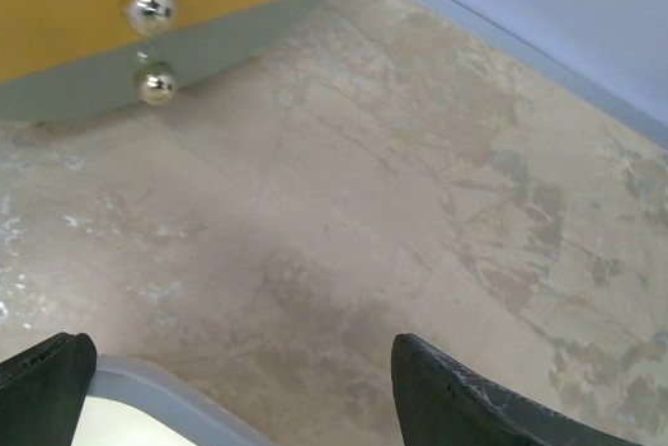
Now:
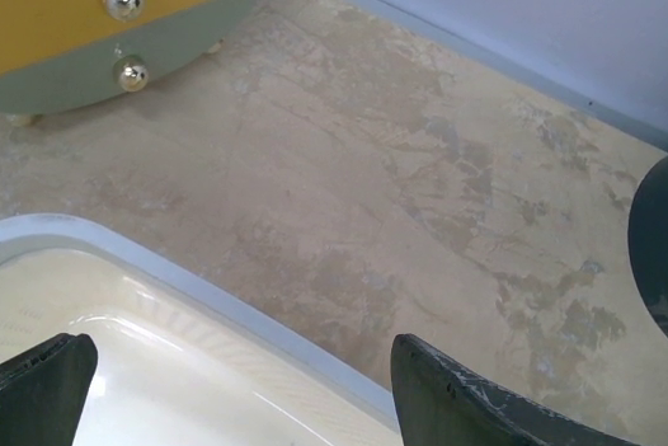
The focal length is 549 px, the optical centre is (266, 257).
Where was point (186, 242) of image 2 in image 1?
[204, 277]
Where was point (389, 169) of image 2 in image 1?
[445, 208]
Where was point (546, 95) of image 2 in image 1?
[637, 133]
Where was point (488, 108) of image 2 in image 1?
[568, 144]
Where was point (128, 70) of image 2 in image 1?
[153, 80]
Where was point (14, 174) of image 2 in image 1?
[14, 184]
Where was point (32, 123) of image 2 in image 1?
[38, 125]
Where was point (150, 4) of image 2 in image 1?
[183, 12]
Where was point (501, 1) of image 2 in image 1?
[603, 20]
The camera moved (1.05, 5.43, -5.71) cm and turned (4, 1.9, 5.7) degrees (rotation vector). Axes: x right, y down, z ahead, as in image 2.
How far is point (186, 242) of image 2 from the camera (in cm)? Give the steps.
In image 1: (204, 277)
Lens distortion: small
Corrected for the turn = (204, 277) rotated by (-4, -1.9, -5.7) degrees = (189, 323)
Parallax in y = 323 - 242 = 81 px
Pixels from centre = 323 - 257 = 66 px
Depth = (focal length · move down - pixels from centre · move ahead) / parallax = (549 · 5.43 - 66 · (-5.71)) / 81 = (2981.07 - (-376.86)) / 81 = 3357.93 / 81 = 41.5 cm
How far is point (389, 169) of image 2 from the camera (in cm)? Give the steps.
In image 1: (445, 208)
Lens distortion: small
Corrected for the turn = (445, 208) rotated by (-4, -1.9, -5.7) degrees = (421, 230)
Parallax in y = 230 - 169 = 61 px
Pixels from centre = 230 - 257 = -27 px
Depth = (focal length · move down - pixels from centre · move ahead) / parallax = (549 · 5.43 - (-27) · (-5.71)) / 61 = (2981.07 - 154.17) / 61 = 2826.9 / 61 = 46.3 cm
